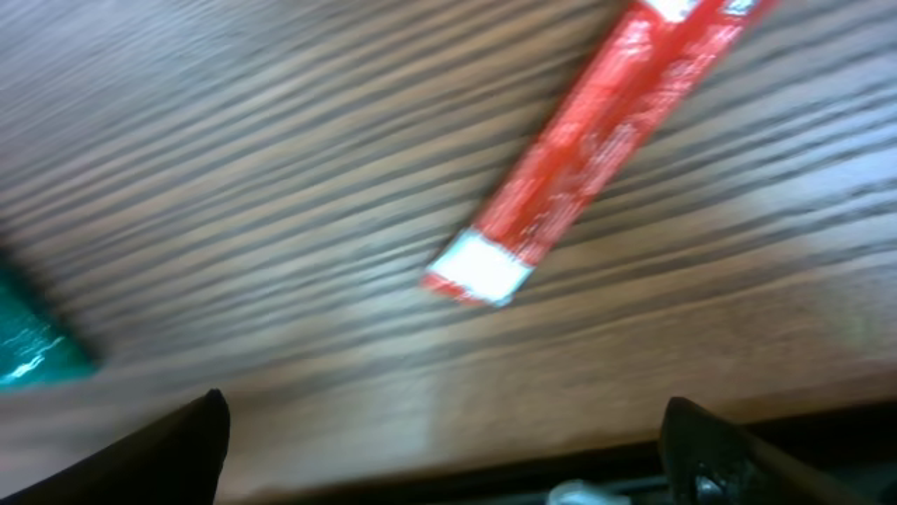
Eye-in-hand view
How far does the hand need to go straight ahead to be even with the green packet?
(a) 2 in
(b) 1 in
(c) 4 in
c
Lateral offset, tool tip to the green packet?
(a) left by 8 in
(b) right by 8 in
a
